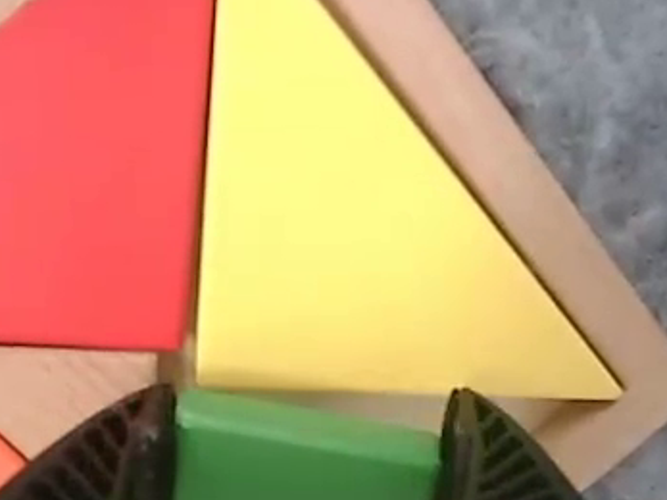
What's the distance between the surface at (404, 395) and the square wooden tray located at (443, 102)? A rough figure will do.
The distance from the surface at (404, 395) to the square wooden tray located at (443, 102) is 5 centimetres.
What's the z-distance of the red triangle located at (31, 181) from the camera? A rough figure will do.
The estimated depth of the red triangle located at (31, 181) from the camera is 11 centimetres.
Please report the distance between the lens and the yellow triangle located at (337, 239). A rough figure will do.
The z-distance from the camera to the yellow triangle located at (337, 239) is 13 centimetres.
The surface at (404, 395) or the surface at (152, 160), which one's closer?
Checking the surface at (152, 160) against the surface at (404, 395), the one with less depth is the surface at (152, 160).
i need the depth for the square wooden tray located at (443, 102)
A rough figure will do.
The range from the camera to the square wooden tray located at (443, 102) is 13 centimetres.
